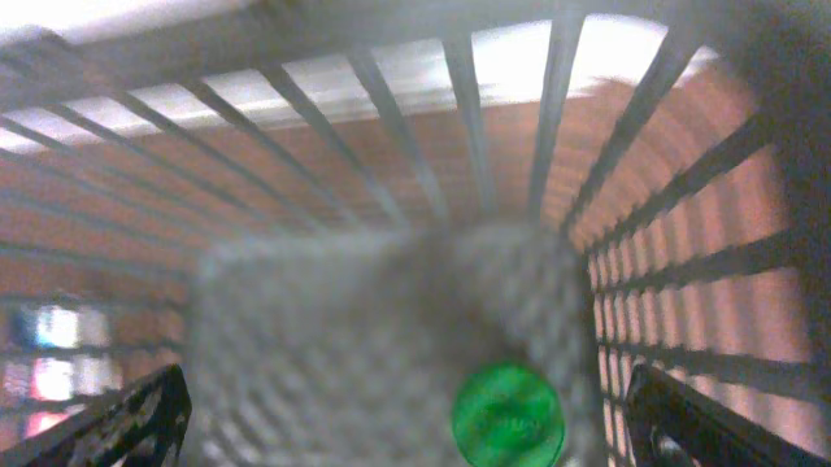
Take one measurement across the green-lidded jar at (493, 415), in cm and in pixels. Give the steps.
True size: about 8.1 cm
Opposite edges: (452, 415), (562, 415)
Size in the image = 562 - 452 = 110 px
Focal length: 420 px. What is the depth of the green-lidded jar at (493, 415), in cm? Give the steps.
Distance = focal length * true size / size in the image = 420 * 8.1 / 110 = 30.9 cm
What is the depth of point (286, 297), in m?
0.39
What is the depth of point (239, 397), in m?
0.38
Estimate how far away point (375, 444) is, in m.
0.35
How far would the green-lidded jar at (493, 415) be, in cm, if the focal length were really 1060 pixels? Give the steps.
Distance = focal length * true size / size in the image = 1060 * 8.1 / 110 = 78.1 cm
